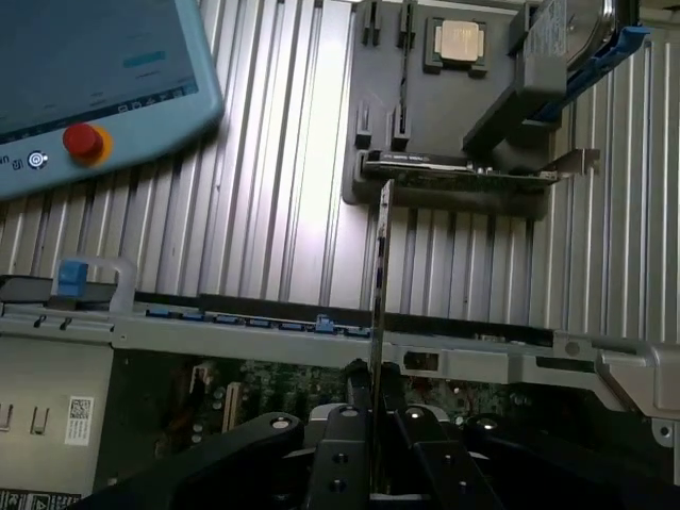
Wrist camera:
* **the red button @ [84, 142] camera range:** 35.6 cm
* **point [608, 192] z-depth:** 43.1 cm
* **point [508, 293]-point [22, 448] closer to camera:** point [22, 448]
* **point [554, 260] distance from lens:** 41.7 cm
* **point [49, 88] camera range:** 38.3 cm
* **point [246, 103] camera depth:** 42.5 cm
